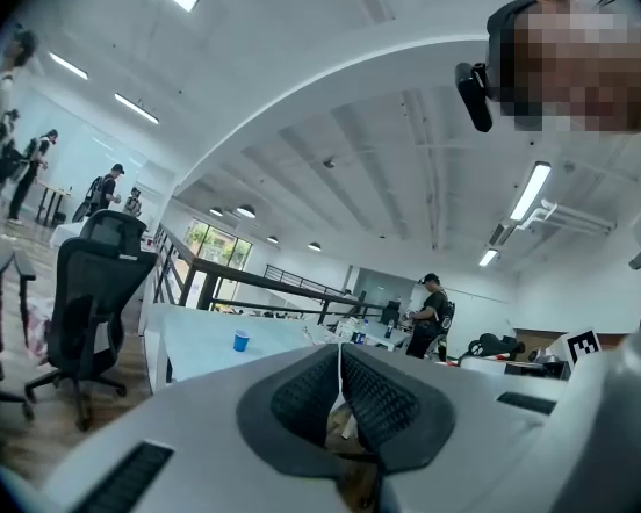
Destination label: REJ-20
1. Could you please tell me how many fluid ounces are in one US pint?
16 US fluid ounces
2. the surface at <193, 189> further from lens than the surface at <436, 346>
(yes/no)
yes
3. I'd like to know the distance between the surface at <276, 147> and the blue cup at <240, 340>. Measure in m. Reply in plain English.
Measured point to point, the surface at <276, 147> and the blue cup at <240, 340> are 4.61 metres apart.
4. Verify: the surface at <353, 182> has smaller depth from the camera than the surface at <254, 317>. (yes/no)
no
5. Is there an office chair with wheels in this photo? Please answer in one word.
Yes
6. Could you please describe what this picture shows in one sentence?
A wide-angle view from a gripper shows a bright indoor workspace with a white ceiling, tables, dark railings, an office chair and several people standing around.
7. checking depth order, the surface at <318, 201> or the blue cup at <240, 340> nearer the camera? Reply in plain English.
Between the surface at <318, 201> and the blue cup at <240, 340>, the one that comes first in depth is the blue cup at <240, 340>.
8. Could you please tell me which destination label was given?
The destination label given is REJ-20.
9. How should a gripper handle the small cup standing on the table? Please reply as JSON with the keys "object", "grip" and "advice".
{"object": "cup", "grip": "gentle", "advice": "Hold it by the sides without squeezing hard, and keep it upright in case there is liquid inside."}
